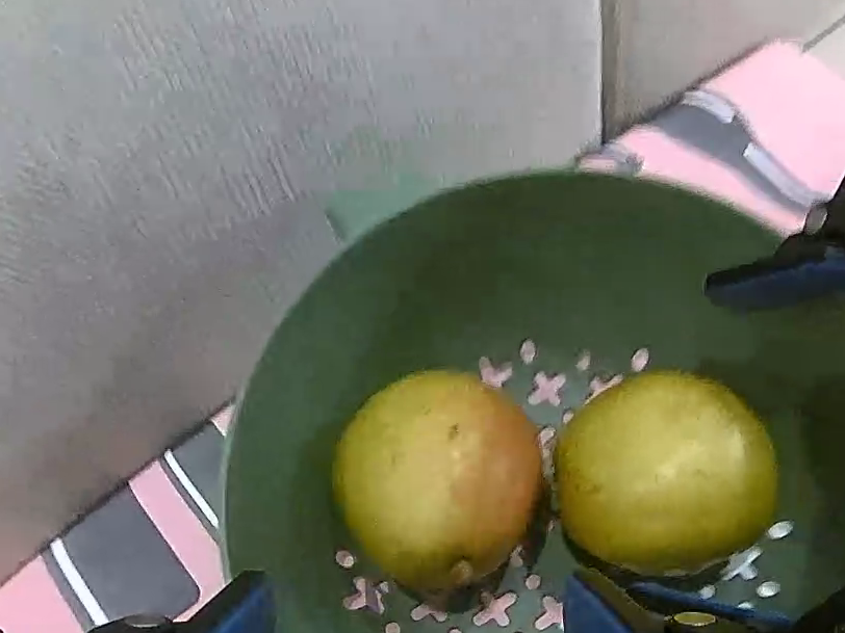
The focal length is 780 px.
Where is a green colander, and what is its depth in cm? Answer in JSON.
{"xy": [290, 374], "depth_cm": 19.0}
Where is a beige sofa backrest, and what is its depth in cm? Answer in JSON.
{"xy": [103, 125], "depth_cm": 17.6}
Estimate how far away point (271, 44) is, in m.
0.194
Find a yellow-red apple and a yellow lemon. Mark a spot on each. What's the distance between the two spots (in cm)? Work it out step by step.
Yellow-red apple: at (436, 483), depth ≈ 18.9 cm
Yellow lemon: at (665, 473), depth ≈ 18.6 cm
Difference across the image ≈ 5.7 cm
Depth difference = 18.9 − 18.6 = 0.3 cm
Total distance = √(difference across the image² + depth difference²) = √(5.7² + 0.3²) = 5.7 cm
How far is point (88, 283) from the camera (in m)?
0.197
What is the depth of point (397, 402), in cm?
20.0
